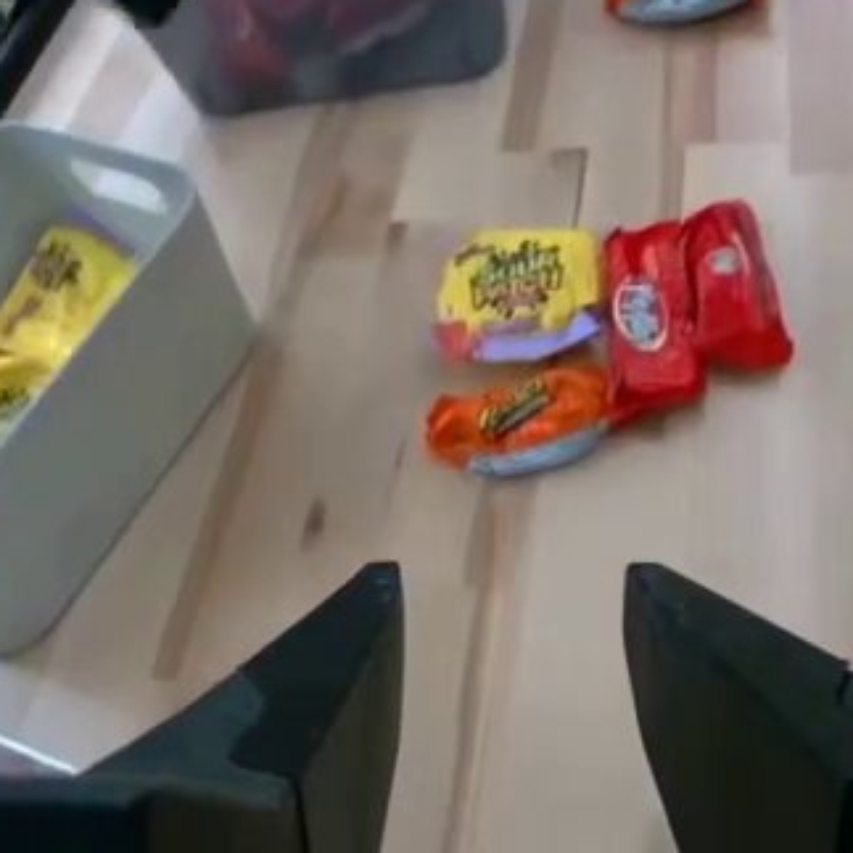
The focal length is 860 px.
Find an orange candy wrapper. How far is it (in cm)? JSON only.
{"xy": [521, 429], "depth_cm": 31.1}
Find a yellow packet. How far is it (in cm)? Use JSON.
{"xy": [75, 278], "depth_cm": 38.5}
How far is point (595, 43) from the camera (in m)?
0.431
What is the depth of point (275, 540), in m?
0.328
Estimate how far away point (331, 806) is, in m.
0.067
